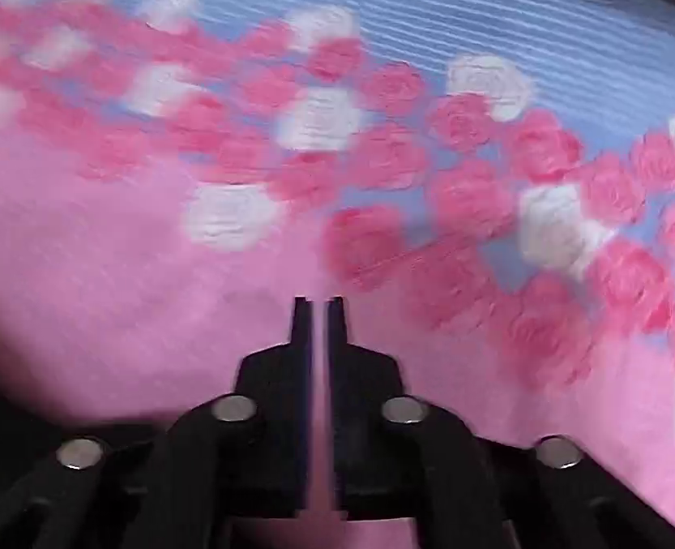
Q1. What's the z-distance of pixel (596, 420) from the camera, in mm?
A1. I'd say 157 mm.

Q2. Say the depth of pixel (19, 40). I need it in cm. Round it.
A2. About 33 cm.

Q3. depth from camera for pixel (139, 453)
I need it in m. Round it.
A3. Its depth is about 0.07 m.

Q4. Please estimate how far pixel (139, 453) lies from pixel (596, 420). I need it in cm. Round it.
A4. Looks like 15 cm.

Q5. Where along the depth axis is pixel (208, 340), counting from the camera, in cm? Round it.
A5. I'd estimate 19 cm.

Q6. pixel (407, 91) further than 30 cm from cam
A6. no

